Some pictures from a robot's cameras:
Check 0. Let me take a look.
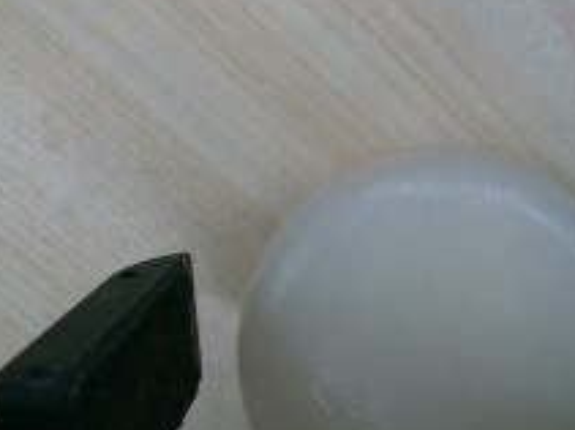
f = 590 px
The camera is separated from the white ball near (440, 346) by 7.6 centimetres.
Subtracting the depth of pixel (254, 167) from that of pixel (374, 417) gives -4.7 centimetres.
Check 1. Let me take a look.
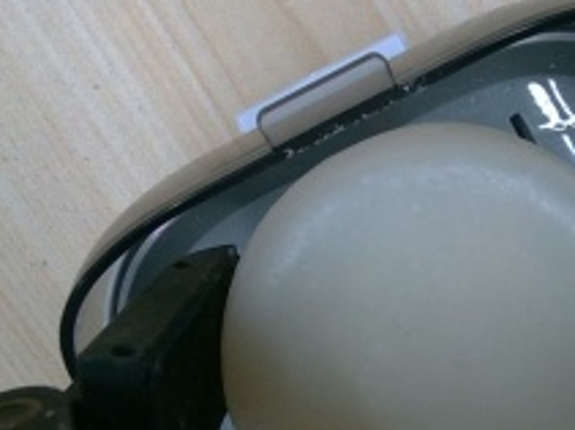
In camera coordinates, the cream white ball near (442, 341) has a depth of 7.4 centimetres.
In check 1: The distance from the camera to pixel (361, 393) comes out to 7.7 centimetres.
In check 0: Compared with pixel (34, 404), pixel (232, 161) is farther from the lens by 6.2 centimetres.
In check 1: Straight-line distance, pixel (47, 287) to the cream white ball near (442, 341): 12.4 centimetres.
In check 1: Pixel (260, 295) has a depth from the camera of 8.0 centimetres.
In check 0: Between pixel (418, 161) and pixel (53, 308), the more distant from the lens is pixel (53, 308).
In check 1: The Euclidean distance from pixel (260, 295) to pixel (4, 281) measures 11.3 centimetres.
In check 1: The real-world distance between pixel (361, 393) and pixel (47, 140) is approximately 11.8 centimetres.
